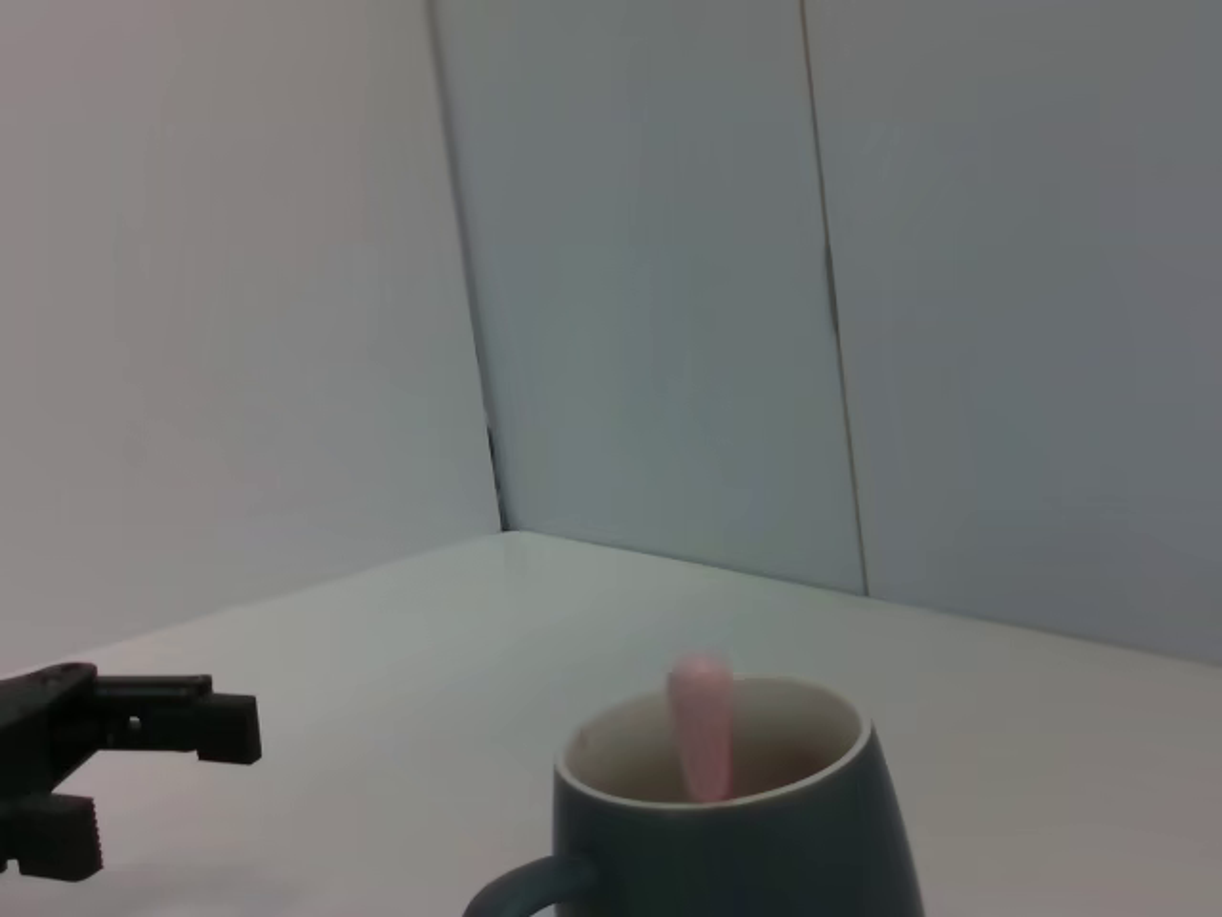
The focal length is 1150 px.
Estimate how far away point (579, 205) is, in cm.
80.4
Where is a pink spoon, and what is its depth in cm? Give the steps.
Location: (711, 753)
Edge pixels: (674, 728), (730, 728)
Size in the image = 730 - 674 = 56 px
Actual size: about 1.5 cm
Distance = focal length * actual size / size in the image = 1150 * 1.5 / 56 = 30.8 cm
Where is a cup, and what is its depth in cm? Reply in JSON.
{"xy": [808, 841], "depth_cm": 25.7}
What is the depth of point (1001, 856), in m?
0.382
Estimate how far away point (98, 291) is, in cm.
76.9
